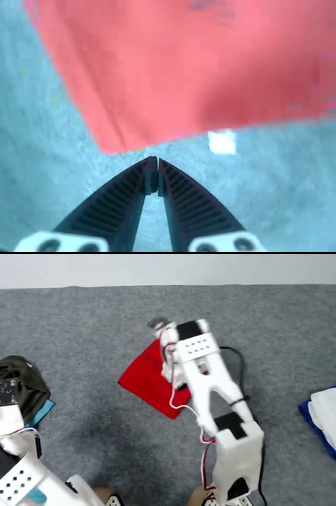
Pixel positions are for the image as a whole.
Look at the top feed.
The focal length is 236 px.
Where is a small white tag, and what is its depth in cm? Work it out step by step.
Pixel: (221, 142)
Opposite edges: (208, 141), (235, 141)
Apparent size = 235 − 208 = 27 px
Physical size ≈ 2.2 cm
Depth = focal length × physical size ÷ apparent size = 236 × 2.2 ÷ 27 = 19.2 cm
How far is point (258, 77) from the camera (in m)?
0.162
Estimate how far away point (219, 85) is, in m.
0.165
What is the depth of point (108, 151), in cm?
19.8
